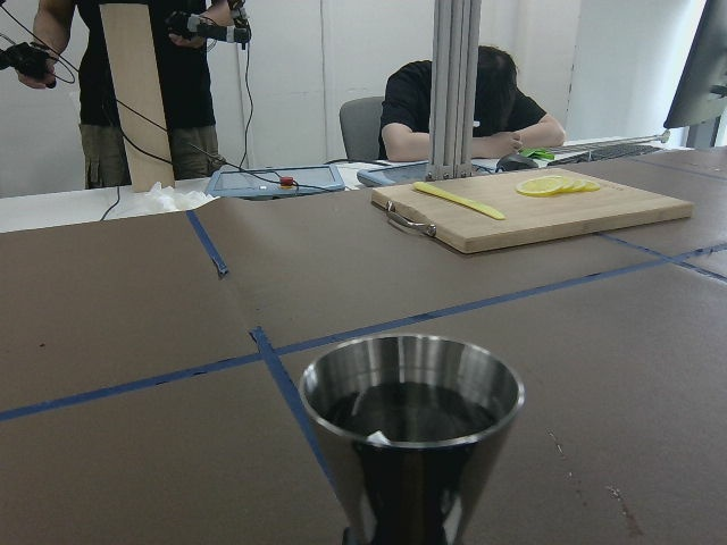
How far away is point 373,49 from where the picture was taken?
105.40 inches

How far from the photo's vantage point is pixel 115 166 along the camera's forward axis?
1480 mm

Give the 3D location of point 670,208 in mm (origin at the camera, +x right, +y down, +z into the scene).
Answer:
(367, -81, 631)

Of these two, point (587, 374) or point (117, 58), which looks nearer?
point (587, 374)

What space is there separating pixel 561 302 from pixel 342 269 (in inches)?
7.83

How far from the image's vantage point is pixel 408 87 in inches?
63.10

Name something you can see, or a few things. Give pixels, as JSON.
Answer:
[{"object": "jigger", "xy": [409, 414]}]

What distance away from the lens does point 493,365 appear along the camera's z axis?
0.200m

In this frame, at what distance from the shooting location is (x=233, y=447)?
280 millimetres

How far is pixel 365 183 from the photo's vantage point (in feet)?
4.036

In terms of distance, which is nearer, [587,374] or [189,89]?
[587,374]

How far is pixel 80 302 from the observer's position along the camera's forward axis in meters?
0.448

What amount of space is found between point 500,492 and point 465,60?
0.659m

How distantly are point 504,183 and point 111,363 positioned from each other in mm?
565

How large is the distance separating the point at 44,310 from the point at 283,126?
231.9 centimetres

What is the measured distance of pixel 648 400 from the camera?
0.313m

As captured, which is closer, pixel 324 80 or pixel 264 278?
pixel 264 278

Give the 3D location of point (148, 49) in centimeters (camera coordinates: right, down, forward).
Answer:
(-46.6, -48.9, 113.8)
